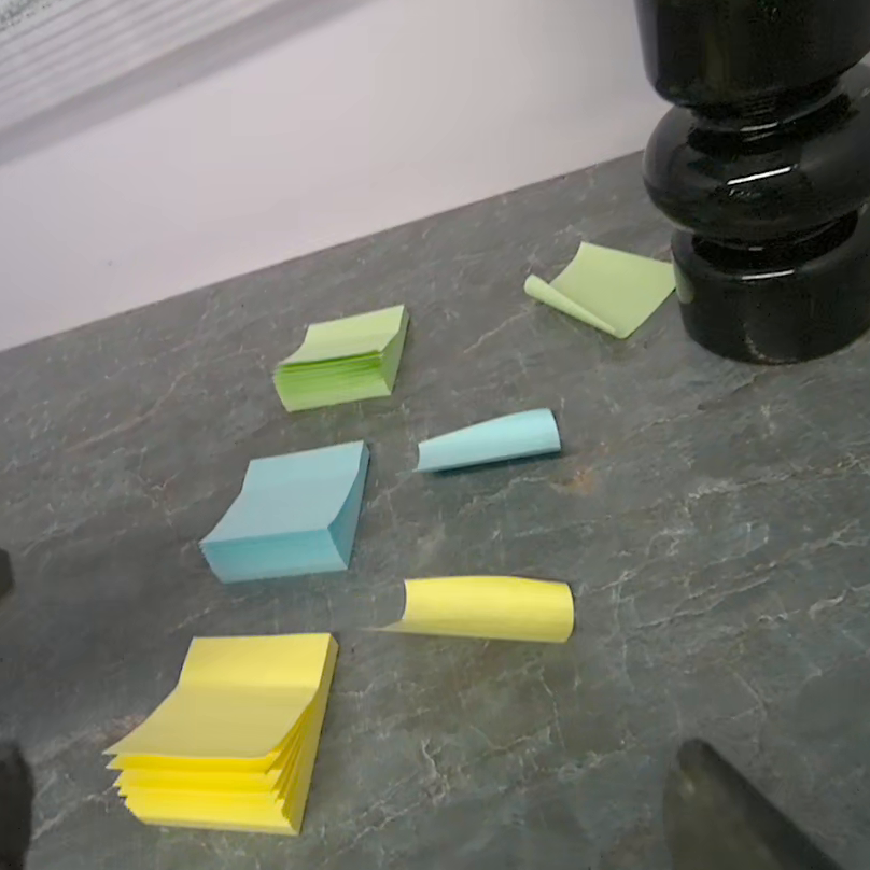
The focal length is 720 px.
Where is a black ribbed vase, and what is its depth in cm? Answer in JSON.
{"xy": [783, 137], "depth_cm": 29.8}
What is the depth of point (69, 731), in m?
0.364
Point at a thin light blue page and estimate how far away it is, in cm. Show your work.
Pixel: (524, 433)
Opposite edges: (419, 452), (556, 429)
Size in the image = √((556 - 419)² + (452 - 429)²) = 139 px
Physical size ≈ 7.4 cm
Distance from the camera = focal length · physical size / size in the image = 720 · 7.4 / 139 = 38.3 cm
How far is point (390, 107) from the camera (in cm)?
57.6
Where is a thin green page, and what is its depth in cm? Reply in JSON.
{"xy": [611, 290], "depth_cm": 44.0}
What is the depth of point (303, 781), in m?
0.290
